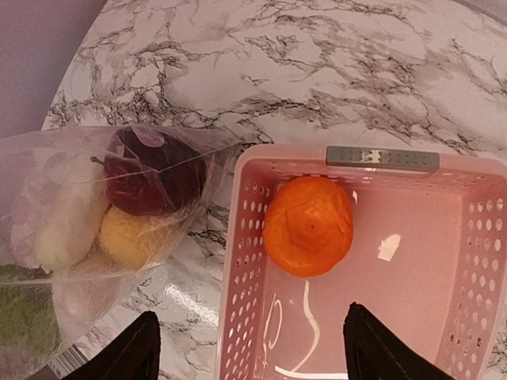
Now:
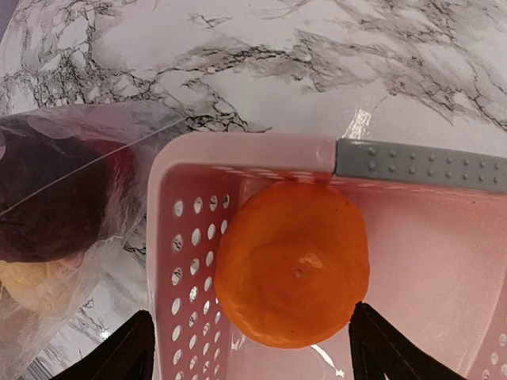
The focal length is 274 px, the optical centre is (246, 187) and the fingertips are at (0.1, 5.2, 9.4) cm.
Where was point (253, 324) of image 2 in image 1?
[285, 254]
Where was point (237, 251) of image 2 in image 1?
[277, 211]
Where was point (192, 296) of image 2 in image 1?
[248, 243]
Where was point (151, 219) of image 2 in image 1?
[236, 188]
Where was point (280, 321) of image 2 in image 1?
[300, 253]
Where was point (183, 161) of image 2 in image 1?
[255, 157]
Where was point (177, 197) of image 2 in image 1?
[247, 179]
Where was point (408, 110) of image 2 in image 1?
[379, 138]
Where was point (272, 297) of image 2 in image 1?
[296, 238]
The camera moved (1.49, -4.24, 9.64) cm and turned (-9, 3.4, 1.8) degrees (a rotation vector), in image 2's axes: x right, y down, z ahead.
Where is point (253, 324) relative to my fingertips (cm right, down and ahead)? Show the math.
Same point in image 1: (285, 254)
Lens distortion: noticeable, but triangulation still works here
Without the rotation = (285, 254) rotated by (9, -3.4, -1.8) degrees = (269, 208)
Shift in y = 208 - 324 = -116 px
Pixels from centre = 208 - 187 = 21 px
Depth = (focal length × move down - pixels from centre × move ahead) / shift = (274 × (-4.24) - 21 × 9.64) / (-116) = (-1161.76 - 202.44) / (-116) = -1364.2 / (-116) = 11.8 cm
Right of the camera ≈ 0.3 cm
Down from the camera ≈ 6.4 cm
Offset = (right, down, depth) - fingertips = (0.3, 6.4, 11.8) - (0.1, 5.2, 9.4) = (0.2, 1.2, 2.4) cm
Between the fingers? no
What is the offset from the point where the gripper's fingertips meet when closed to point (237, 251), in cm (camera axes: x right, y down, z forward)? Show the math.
Same point in image 1: (277, 211)
Lens distortion: small
Without the rotation = (277, 211) rotated by (9, -3.4, -1.8) degrees = (261, 167)
Shift in y = 167 - 251 = -84 px
Pixels from centre = 167 - 187 = -20 px
Depth = (focal length × move down - pixels from centre × move ahead) / shift = (274 × (-4.24) - (-20) × 9.64) / (-84) = (-1161.76 - (-192.8)) / (-84) = -968.96 / (-84) = 11.5 cm
Right of the camera = (x - centre x) × depth / focal length = (237 - 246) × 11.5 / 274 = -0.4 cm
Down from the camera = (y - centre y) × depth / focal length = (251 - 187) × 11.5 / 274 = 2.7 cm
Offset = (right, down, depth) - fingertips = (-0.4, 2.7, 11.5) - (0.1, 5.2, 9.4) = (-0.5, -2.5, 2.1) cm
Between the fingers? no
